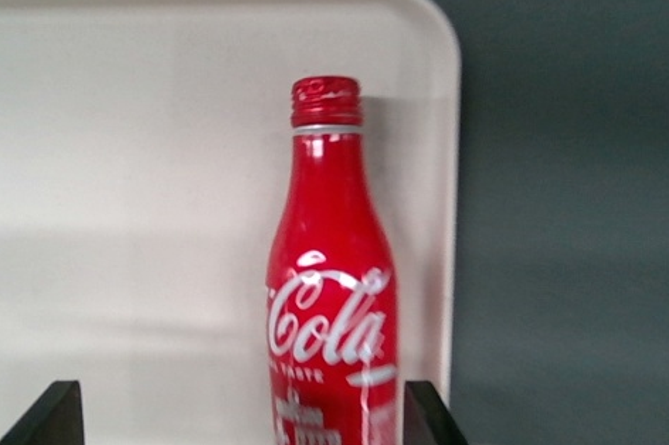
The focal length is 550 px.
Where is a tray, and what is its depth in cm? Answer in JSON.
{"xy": [53, 167], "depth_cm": 25.6}
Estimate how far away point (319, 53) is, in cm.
24.3
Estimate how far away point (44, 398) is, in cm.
13.0
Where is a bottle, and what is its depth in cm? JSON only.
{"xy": [332, 281], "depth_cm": 19.7}
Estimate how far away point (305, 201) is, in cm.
20.7
